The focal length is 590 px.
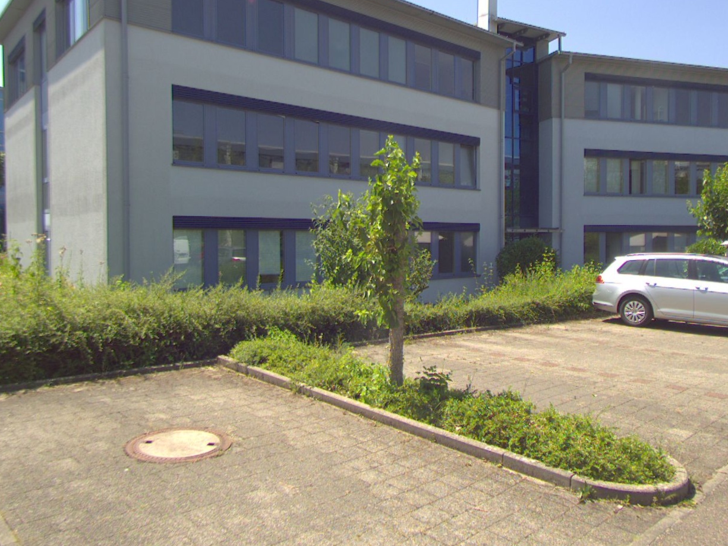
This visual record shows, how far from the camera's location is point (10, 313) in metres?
6.07

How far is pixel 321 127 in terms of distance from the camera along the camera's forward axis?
704 inches

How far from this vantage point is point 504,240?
23.5 meters

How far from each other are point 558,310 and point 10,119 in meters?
21.4

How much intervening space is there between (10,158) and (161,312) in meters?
20.0

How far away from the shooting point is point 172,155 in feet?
48.7

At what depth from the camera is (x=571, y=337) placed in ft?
32.5

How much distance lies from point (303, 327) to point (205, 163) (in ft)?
29.4

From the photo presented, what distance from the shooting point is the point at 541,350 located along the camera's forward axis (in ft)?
28.2

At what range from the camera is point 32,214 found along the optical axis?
19989 millimetres

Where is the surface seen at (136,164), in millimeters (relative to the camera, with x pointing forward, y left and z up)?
(14213, 5501, 2523)

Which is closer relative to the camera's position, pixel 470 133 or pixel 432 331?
pixel 432 331

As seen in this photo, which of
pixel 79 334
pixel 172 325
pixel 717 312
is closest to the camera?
pixel 79 334

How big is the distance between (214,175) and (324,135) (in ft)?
13.3

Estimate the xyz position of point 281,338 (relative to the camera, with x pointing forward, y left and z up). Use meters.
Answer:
(7.10, 0.98, -0.76)

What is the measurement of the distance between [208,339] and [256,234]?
9603 millimetres

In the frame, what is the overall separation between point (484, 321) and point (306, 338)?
4.20 meters

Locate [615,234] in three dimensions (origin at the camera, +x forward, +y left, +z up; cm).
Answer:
(2711, -1162, 169)

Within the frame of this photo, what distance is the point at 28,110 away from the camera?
65.7 ft

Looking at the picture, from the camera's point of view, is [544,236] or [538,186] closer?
[544,236]

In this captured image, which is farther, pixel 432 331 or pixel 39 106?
pixel 39 106

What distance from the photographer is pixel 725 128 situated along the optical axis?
89.4 ft

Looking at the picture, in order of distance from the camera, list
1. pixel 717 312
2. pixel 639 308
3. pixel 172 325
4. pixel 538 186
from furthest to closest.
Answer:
pixel 538 186, pixel 639 308, pixel 717 312, pixel 172 325
